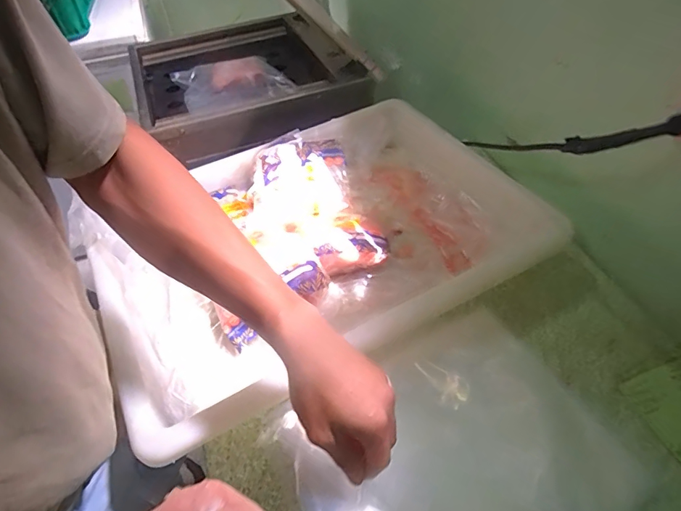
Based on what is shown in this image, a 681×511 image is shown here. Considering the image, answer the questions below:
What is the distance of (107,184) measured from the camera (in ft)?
1.126

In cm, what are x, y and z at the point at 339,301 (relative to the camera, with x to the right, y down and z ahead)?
(-0.3, 6.3, 59.6)

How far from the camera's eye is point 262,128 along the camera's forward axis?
964 mm

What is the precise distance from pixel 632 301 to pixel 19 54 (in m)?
0.698

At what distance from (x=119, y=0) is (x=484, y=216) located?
4.900ft

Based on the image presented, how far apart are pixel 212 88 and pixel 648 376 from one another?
94.6 cm

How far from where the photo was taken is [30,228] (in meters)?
0.296

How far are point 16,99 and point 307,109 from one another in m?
0.738

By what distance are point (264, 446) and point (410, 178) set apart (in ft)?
1.601

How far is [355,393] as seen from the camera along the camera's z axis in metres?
0.341

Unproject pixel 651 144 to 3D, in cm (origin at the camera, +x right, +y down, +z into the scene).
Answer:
(35.9, -12.9, 51.3)

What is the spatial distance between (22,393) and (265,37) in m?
1.186

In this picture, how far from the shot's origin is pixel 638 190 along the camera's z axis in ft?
1.846

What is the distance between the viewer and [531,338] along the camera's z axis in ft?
1.834

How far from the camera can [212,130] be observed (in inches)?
38.01

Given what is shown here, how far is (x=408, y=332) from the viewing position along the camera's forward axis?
54.7cm

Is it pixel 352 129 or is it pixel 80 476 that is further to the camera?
pixel 352 129

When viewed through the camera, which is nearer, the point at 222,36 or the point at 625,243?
the point at 625,243

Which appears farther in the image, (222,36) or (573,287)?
(222,36)

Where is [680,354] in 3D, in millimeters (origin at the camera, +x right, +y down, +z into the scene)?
(413, 120, 541)

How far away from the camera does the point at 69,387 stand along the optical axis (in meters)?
0.313

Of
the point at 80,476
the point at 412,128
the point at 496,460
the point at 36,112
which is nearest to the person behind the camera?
the point at 36,112

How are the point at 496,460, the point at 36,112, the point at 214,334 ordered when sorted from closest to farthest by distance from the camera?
the point at 36,112, the point at 496,460, the point at 214,334
